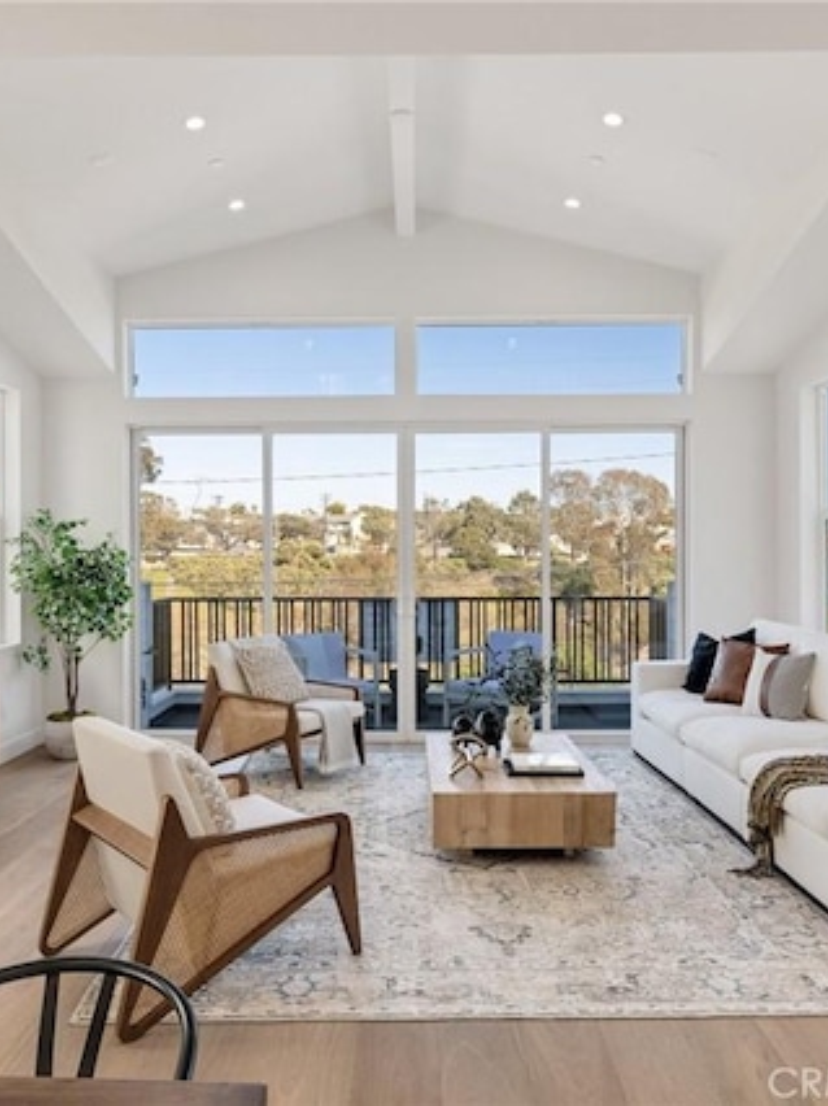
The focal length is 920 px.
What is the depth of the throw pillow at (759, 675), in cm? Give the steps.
Edges: (765, 645), (743, 712)
True size ≈ 38.2 cm
Apparent size = √((765 - 743)² + (712 - 645)²) = 71 px
Distance from the camera = focal length · true size / apparent size = 920 · 38.2 / 71 = 495.0 cm
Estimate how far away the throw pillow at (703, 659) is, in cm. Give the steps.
Edges: (708, 634), (694, 693)
True size ≈ 37.8 cm
Apparent size = √((708 - 694)² + (693 - 634)²) = 61 px
Distance from the camera = focal length · true size / apparent size = 920 · 37.8 / 61 = 570.1 cm
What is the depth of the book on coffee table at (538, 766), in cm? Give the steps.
Edges: (504, 764), (581, 764)
True size ≈ 34.6 cm
Apparent size = 581 - 504 = 77 px
Distance from the camera = focal length · true size / apparent size = 920 · 34.6 / 77 = 413.4 cm
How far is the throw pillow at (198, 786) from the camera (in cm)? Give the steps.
Edges: (164, 739), (231, 832)
True size ≈ 33.6 cm
Apparent size = √((231 - 164)² + (832 - 739)²) = 115 px
Distance from the camera = focal length · true size / apparent size = 920 · 33.6 / 115 = 268.8 cm
